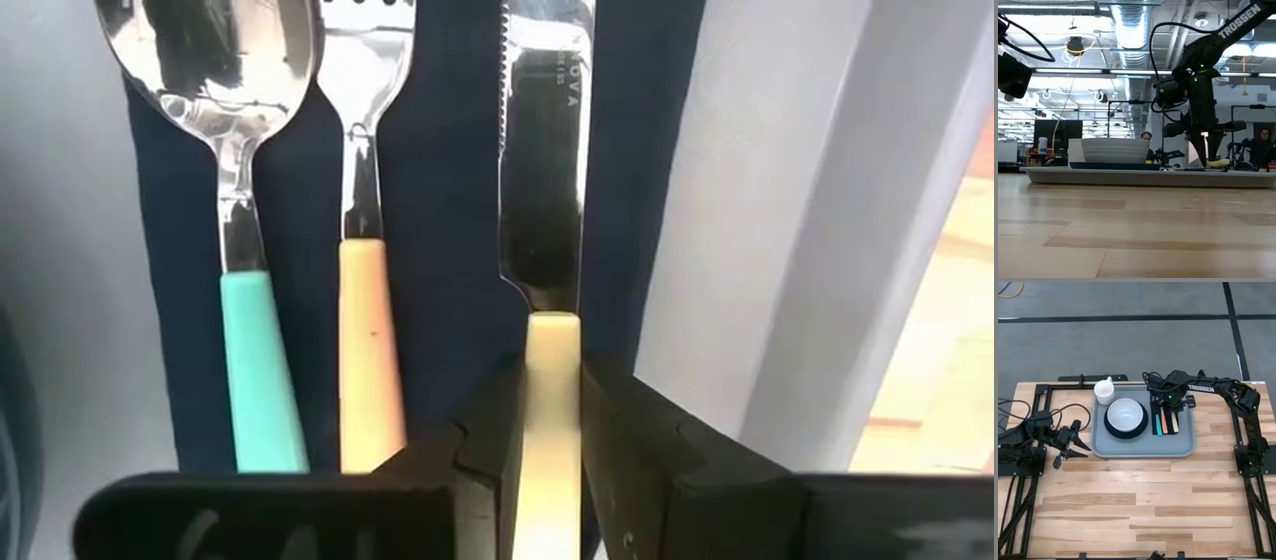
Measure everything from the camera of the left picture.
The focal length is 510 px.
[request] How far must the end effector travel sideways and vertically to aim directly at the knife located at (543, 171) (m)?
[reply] 0.002 metres left / 0.041 metres up
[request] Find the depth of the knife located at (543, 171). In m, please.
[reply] 0.097 metres
